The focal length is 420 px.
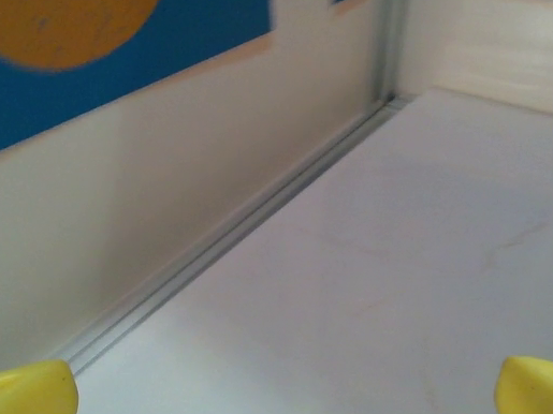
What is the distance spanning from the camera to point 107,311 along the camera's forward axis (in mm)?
350

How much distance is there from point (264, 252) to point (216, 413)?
14.0cm

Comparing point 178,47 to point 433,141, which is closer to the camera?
point 178,47

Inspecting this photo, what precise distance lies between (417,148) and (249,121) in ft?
0.627

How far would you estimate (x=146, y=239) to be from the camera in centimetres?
37.6

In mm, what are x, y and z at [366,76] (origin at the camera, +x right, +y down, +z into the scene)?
(130, -187, 612)

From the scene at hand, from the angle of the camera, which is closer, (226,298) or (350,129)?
(226,298)

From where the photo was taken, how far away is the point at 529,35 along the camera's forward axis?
1.656ft

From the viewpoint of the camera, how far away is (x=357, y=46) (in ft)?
1.835

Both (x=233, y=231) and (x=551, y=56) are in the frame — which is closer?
(x=233, y=231)

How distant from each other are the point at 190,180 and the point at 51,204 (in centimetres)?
13.0

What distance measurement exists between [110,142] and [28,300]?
0.426ft

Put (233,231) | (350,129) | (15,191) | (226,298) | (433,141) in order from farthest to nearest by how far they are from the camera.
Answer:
(350,129) → (433,141) → (233,231) → (226,298) → (15,191)

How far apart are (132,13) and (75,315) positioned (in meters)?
0.237

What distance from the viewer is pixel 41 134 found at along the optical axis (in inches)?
10.65

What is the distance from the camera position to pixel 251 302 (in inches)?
12.39

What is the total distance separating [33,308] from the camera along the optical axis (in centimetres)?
30.7

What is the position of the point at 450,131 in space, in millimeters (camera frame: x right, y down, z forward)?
(207, -90, 503)

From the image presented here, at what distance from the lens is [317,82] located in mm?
513

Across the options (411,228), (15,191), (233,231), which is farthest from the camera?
(233,231)

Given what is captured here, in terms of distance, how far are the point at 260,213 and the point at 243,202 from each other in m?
0.055

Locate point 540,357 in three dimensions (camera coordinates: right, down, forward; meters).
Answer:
(0.170, 0.097, 0.265)

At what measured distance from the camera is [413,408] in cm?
24.4
